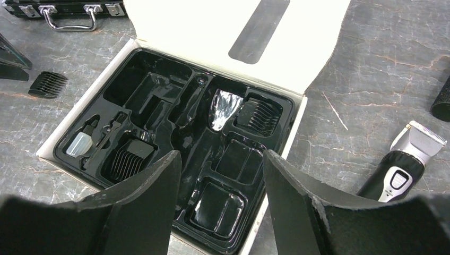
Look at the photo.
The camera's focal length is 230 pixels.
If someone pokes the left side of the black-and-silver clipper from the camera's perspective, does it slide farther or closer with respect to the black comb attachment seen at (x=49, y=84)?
Farther
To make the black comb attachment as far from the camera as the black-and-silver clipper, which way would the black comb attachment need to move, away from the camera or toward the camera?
Toward the camera
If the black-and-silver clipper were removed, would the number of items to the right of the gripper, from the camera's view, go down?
Yes
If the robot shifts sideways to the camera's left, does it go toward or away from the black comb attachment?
Toward
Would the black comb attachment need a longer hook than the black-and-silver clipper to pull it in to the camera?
Yes
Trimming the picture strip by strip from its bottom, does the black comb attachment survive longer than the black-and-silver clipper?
Yes
